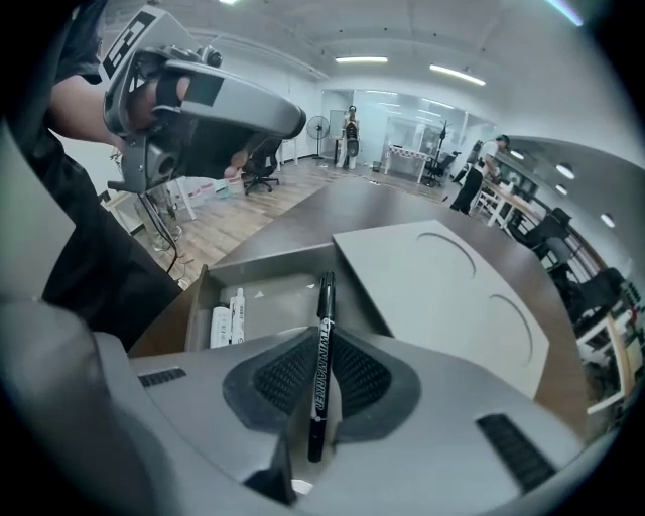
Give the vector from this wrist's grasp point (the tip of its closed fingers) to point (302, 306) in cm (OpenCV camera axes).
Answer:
(-1.6, 0.0, 4.3)

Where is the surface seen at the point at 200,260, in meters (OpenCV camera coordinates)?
(-1.208, 0.054, 1.221)

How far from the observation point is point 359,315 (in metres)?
0.14

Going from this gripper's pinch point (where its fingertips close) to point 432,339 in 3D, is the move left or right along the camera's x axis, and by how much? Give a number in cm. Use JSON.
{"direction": "right", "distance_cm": 8.5}

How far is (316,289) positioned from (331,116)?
5912mm

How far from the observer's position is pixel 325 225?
0.28 m

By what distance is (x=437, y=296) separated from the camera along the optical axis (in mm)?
116

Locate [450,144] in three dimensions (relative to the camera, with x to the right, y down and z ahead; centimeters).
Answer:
(334.8, -295.4, 283.2)

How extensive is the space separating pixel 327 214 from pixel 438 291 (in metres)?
0.24

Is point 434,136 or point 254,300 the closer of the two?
point 254,300

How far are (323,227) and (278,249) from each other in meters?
0.09

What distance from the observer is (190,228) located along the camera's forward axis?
1591mm

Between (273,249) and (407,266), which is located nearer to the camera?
(407,266)

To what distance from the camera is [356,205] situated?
34.4cm

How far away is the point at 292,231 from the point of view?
0.845ft

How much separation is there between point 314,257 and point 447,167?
531.2 centimetres

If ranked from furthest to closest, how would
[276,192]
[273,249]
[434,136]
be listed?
[434,136]
[276,192]
[273,249]

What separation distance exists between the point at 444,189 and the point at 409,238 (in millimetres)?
4656

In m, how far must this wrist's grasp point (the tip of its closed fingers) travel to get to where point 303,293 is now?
0.06

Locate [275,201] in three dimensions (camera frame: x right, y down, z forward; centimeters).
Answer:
(-73.0, -78.5, 209.2)

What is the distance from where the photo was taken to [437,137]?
2.91 m

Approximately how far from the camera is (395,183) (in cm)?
301.5

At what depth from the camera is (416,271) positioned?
0.14m

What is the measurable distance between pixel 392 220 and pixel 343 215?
0.11 meters

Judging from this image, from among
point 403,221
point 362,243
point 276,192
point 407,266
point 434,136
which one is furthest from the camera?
point 434,136

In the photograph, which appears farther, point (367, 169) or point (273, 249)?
point (367, 169)
